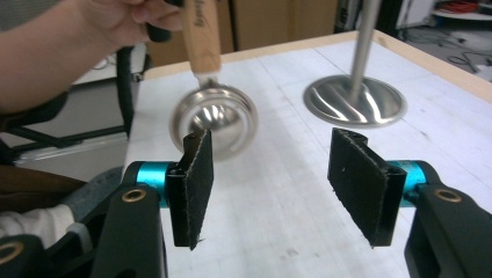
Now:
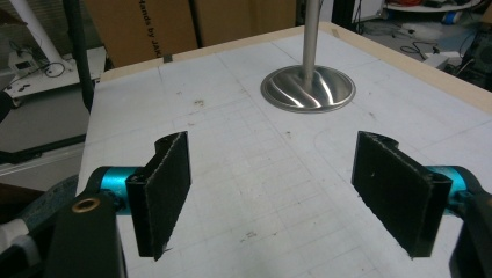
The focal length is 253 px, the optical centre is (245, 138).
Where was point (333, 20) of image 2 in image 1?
[378, 27]
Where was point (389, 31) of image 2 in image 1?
[435, 40]
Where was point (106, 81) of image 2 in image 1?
[149, 79]
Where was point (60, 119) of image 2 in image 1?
[100, 110]
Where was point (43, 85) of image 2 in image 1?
[88, 76]
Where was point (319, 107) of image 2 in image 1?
[365, 122]
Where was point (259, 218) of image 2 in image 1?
[300, 235]
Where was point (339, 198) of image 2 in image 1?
hidden
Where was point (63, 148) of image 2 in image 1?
[100, 138]
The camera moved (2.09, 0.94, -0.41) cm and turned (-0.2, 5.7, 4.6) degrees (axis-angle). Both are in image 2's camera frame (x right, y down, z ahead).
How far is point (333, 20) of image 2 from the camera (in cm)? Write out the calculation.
Same point in image 1: (378, 27)
Lens distortion: small
Corrected for the turn = (378, 27) rotated by (0.2, -5.7, -4.6) degrees = (339, 22)
Shift in x = 339 - 333 = 6 px, too small to triangulate
Estimated depth ≈ 146.4 cm
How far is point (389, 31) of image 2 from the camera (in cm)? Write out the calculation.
Same point in image 1: (435, 40)
Lens distortion: small
Corrected for the turn = (435, 40) rotated by (0.2, -5.7, -4.6) degrees = (391, 32)
Shift in x = 391 - 389 = 2 px, too small to triangulate
Estimated depth ≈ 231.6 cm
